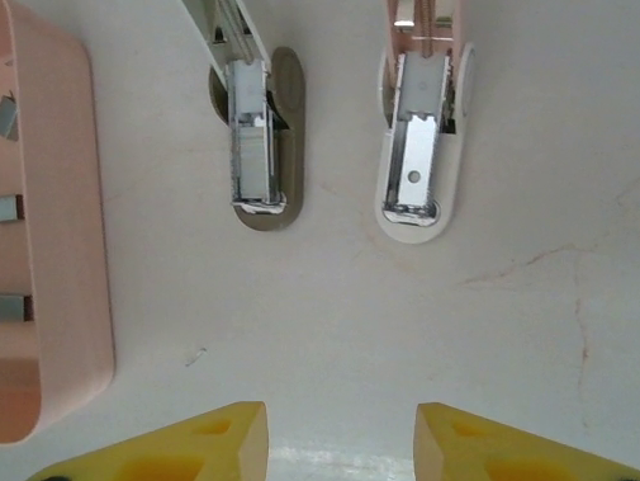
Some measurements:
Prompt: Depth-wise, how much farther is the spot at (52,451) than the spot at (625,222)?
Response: 92 mm

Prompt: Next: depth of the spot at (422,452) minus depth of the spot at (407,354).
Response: -95 mm

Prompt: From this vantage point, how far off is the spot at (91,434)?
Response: 236 mm

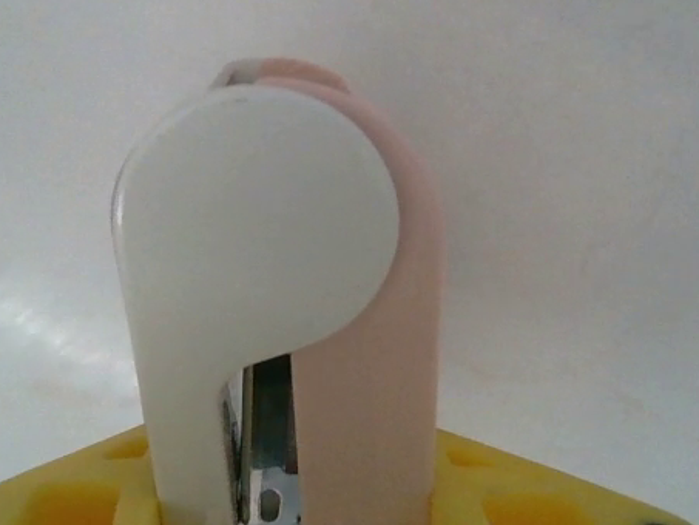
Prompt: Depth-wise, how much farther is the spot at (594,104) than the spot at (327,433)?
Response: 53 mm

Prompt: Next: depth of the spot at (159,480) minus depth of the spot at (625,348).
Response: -68 mm

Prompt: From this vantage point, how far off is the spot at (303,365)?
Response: 63 mm

